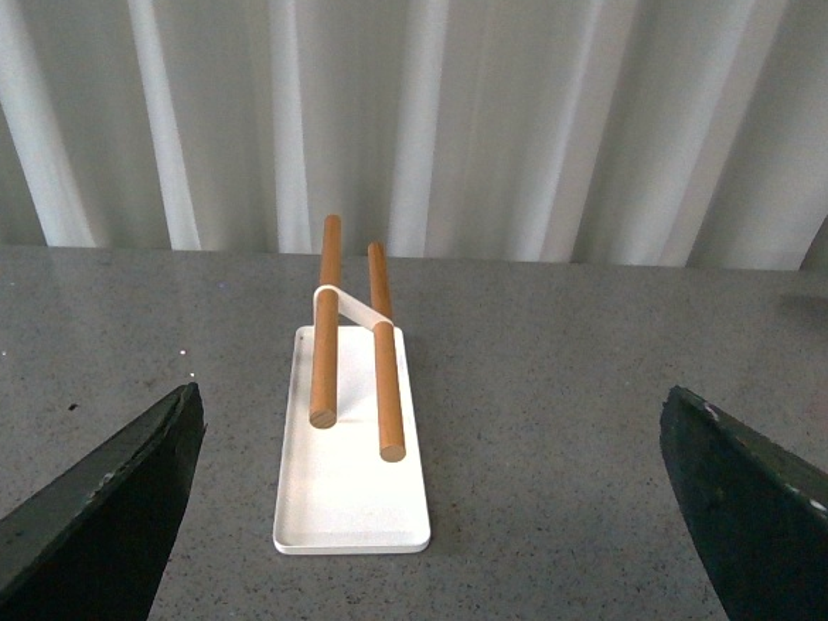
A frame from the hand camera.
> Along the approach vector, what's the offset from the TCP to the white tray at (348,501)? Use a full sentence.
The forward offset of the white tray at (348,501) from the gripper's fingertips along the tool axis is 20 centimeters.
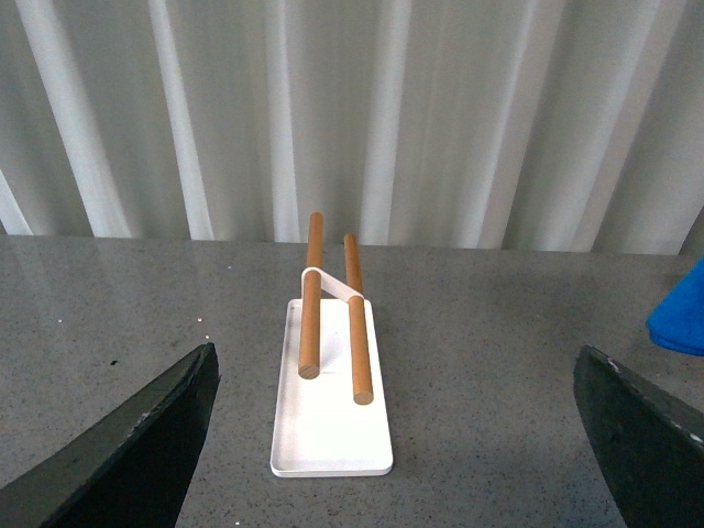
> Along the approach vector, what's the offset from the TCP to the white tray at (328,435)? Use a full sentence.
The forward offset of the white tray at (328,435) from the gripper's fingertips along the tool axis is 20 centimeters.
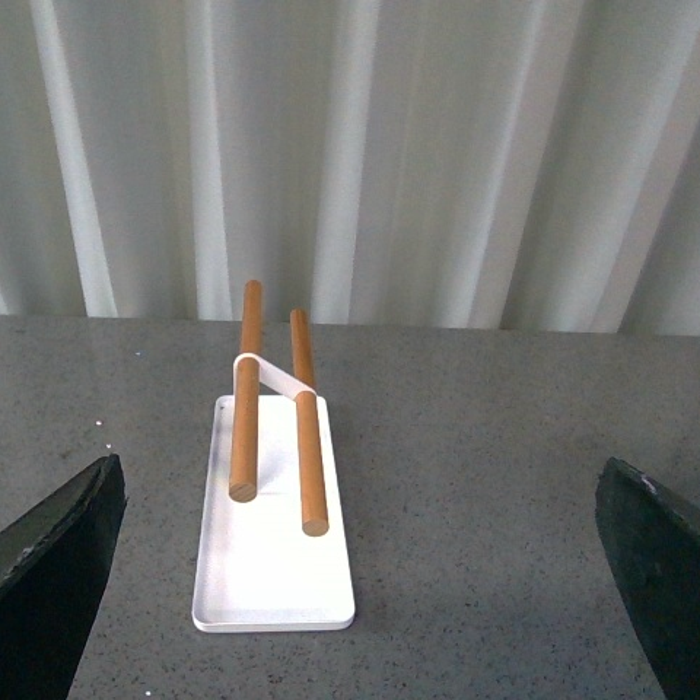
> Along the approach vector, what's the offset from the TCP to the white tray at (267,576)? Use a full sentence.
The forward offset of the white tray at (267,576) from the gripper's fingertips along the tool axis is 20 centimeters.
